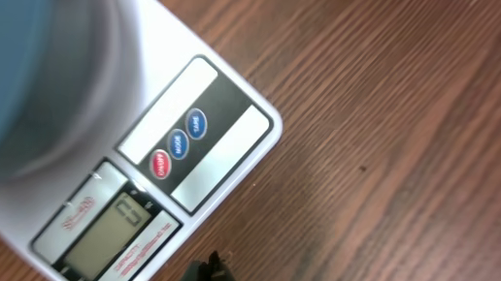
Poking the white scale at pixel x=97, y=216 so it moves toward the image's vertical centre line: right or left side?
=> left
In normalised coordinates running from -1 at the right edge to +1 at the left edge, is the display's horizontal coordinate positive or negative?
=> positive
